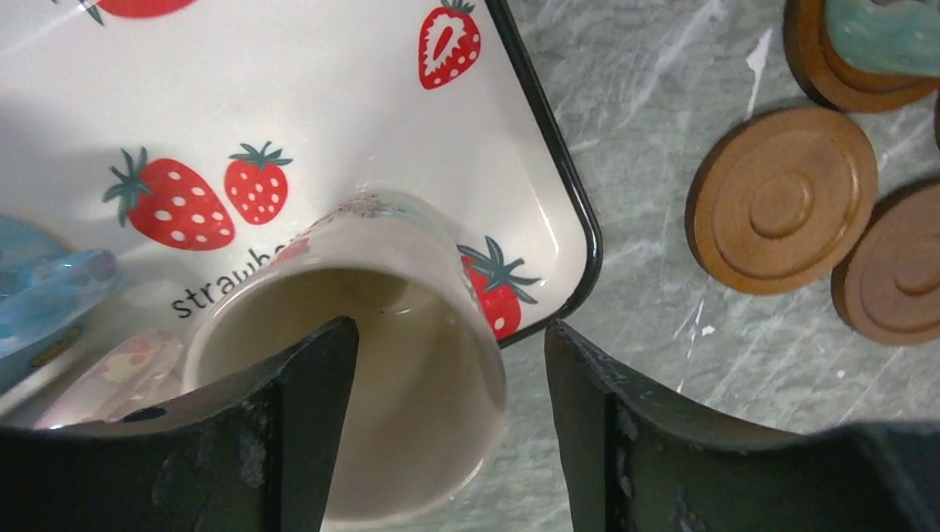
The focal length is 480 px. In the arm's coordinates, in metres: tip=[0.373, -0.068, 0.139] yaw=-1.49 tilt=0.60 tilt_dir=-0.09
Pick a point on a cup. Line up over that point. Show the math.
Cup: at (445, 365)
Spot straight below the gripper: (433, 234)
Offset right in the image ~ 0.000 m
Offset up in the image ~ -0.034 m
Image right, in the arm's axes = (cos(yaw), sin(yaw)) = (cos(-1.49), sin(-1.49)) = (0.081, -0.997)
Image up, in the arm's axes = (-sin(yaw), cos(yaw)) = (0.997, 0.081)
Move = offset right * image right + offset up * image up = 0.000 * (0.081, -0.997) + (-0.034) * (0.997, 0.081) = (-0.034, -0.003) m
Target = tip + move = (0.373, -0.068) + (-0.034, -0.003) = (0.339, -0.071) m
Length of the move = sqrt((-0.034)**2 + (-0.003)**2) = 0.034 m
Lined up already (within 0.02 m)? 0.034 >= 0.02, so no
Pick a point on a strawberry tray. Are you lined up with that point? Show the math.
Strawberry tray: at (206, 116)
Spot straight below the gripper: (433, 234)
Offset right in the image ~ -0.112 m
Offset up in the image ~ 0.062 m
Image right, in the arm's axes = (cos(yaw), sin(yaw)) = (cos(-1.49), sin(-1.49)) = (0.081, -0.997)
Image up, in the arm's axes = (-sin(yaw), cos(yaw)) = (0.997, 0.081)
Move = offset right * image right + offset up * image up = -0.112 * (0.081, -0.997) + 0.062 * (0.997, 0.081) = (0.053, 0.117) m
Target = tip + move = (0.373, -0.068) + (0.053, 0.117) = (0.426, 0.049) m
Length of the move = sqrt(0.053**2 + 0.117**2) = 0.128 m
Lined up (within 0.02 m)? 0.128 >= 0.02, so no
